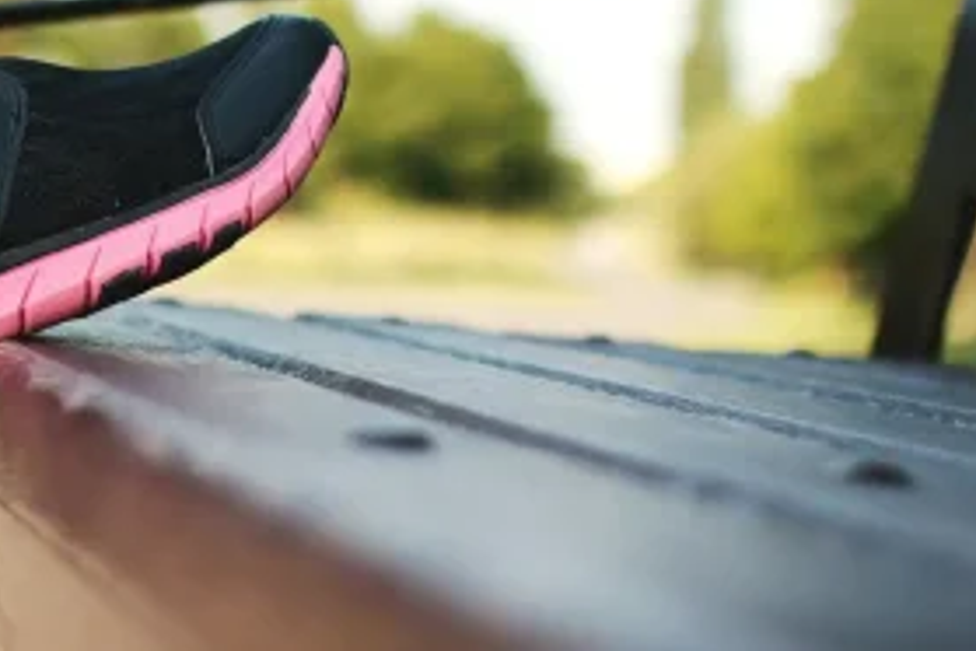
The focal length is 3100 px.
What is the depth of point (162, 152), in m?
0.878
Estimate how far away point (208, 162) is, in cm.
88.2
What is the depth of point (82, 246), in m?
0.859
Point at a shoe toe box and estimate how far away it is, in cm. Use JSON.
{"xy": [264, 89], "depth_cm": 90.1}
